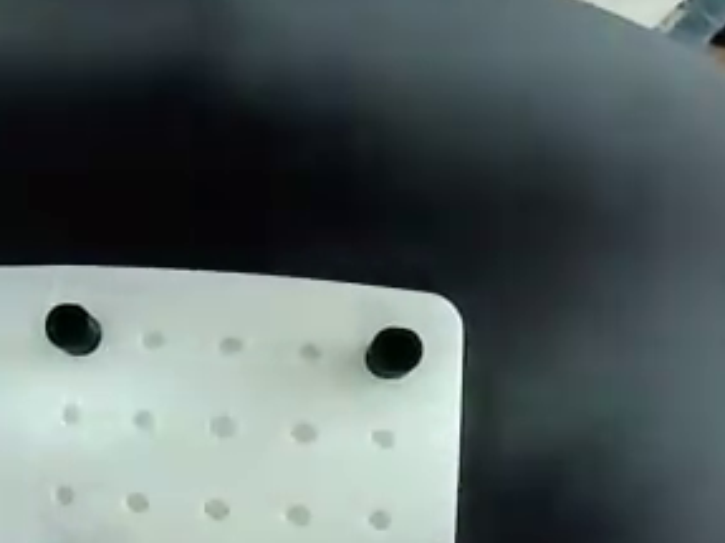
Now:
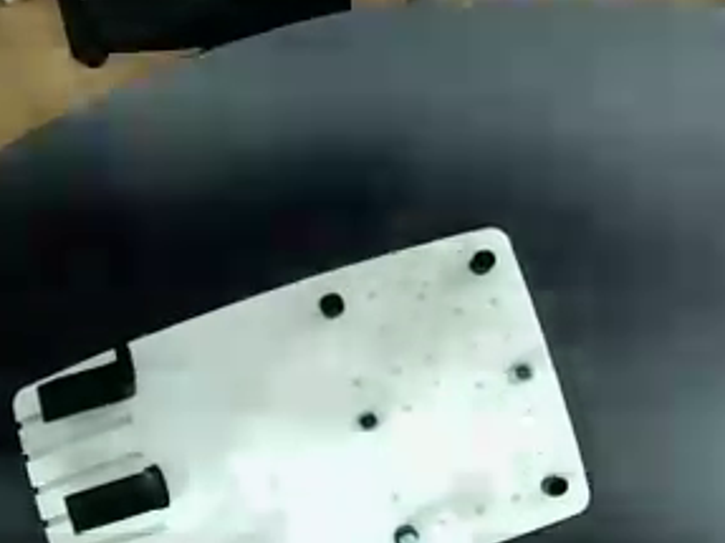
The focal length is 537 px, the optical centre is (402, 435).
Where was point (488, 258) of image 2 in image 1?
[409, 349]
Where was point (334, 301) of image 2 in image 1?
[78, 323]
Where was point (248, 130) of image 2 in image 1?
[149, 20]
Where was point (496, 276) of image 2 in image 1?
[411, 388]
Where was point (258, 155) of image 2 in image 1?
[137, 55]
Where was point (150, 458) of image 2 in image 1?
out of view
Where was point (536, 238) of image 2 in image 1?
[514, 349]
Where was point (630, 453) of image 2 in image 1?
out of view
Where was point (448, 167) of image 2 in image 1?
[411, 172]
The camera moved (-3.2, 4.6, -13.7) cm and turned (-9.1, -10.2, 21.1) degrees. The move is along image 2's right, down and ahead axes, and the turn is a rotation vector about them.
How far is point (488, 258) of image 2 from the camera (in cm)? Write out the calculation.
In image 1: (409, 349)
Lens distortion: too large to triangulate
Estimated depth ≈ 26.1 cm
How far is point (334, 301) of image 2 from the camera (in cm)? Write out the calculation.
In image 1: (78, 323)
Lens distortion: too large to triangulate
Estimated depth ≈ 25.4 cm
